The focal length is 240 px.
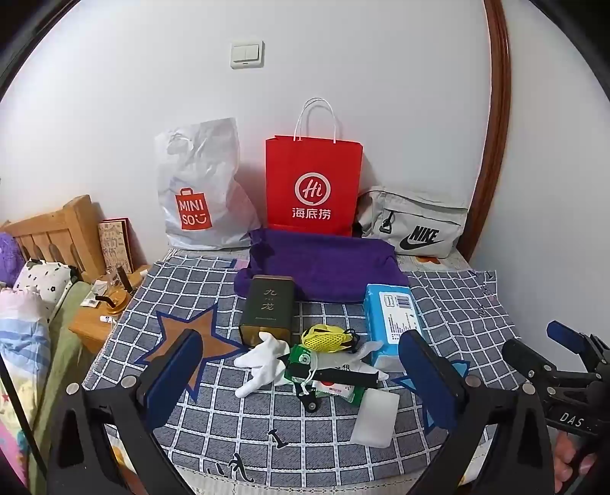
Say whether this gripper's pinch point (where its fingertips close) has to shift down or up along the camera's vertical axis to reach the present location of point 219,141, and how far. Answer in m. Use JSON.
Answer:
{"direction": "up", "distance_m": 0.288}

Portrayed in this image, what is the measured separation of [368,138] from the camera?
0.58 metres

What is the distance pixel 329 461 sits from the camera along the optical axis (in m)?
0.22

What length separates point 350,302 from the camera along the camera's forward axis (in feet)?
1.50

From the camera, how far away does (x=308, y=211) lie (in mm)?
584

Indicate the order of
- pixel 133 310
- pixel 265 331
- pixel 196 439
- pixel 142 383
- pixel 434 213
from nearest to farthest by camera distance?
pixel 142 383 < pixel 196 439 < pixel 265 331 < pixel 133 310 < pixel 434 213

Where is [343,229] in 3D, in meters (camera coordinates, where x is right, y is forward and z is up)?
(0.112, 0.610, 0.094)

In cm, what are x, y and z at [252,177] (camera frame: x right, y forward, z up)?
(-14.4, 64.2, 25.5)

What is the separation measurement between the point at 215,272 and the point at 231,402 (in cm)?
31.1

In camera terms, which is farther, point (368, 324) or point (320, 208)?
point (320, 208)

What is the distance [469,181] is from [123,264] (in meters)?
1.33

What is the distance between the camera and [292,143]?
48.4 cm

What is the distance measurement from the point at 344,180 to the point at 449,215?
33.9cm

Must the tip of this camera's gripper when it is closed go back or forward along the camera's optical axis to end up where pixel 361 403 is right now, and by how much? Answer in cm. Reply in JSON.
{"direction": "forward", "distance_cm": 14.2}

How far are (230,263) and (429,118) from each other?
707mm

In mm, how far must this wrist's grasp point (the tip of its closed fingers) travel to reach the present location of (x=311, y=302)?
333

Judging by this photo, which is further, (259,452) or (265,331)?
(265,331)

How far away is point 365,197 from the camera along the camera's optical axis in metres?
0.62

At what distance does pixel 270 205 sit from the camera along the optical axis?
0.58m

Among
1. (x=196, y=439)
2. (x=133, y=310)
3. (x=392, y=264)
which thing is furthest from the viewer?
(x=392, y=264)

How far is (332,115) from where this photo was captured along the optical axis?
542 millimetres

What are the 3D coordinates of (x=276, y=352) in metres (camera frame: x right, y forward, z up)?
(-0.035, 0.308, -0.121)

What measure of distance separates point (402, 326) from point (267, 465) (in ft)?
0.95

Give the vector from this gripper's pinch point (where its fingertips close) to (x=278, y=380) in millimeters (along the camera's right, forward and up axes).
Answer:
(-33, 177, -131)

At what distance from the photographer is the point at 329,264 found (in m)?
0.56

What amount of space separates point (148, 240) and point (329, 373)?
80.7 cm

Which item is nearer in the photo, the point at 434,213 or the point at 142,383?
the point at 142,383
